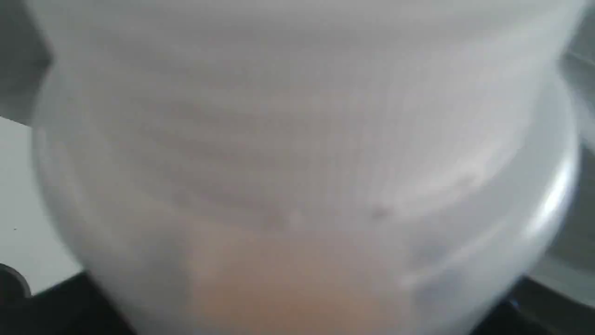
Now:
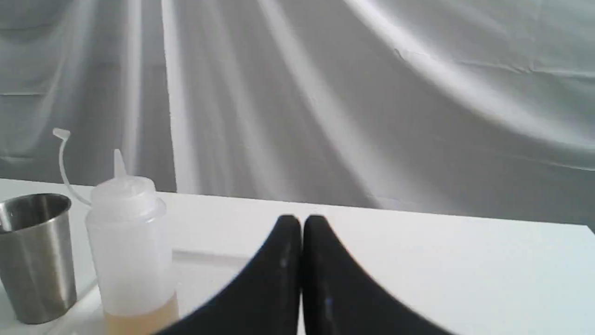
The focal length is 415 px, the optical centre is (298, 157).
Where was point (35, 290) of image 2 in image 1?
out of view
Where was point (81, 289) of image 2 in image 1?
out of view
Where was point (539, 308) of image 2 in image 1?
out of view
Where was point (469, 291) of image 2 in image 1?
out of view
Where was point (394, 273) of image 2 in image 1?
out of view
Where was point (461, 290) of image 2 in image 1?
out of view
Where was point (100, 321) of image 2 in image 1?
out of view
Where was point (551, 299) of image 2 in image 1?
out of view
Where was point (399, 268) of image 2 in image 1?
out of view
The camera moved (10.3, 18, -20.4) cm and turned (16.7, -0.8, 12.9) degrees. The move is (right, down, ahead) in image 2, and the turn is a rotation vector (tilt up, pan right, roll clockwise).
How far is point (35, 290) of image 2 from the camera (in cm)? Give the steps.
Match in image 1: out of view, so can't triangulate
Depth by eye ≈ 42.4 cm
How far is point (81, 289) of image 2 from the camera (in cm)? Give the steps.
Match in image 1: out of view, so can't triangulate
Depth by eye ≈ 49.2 cm
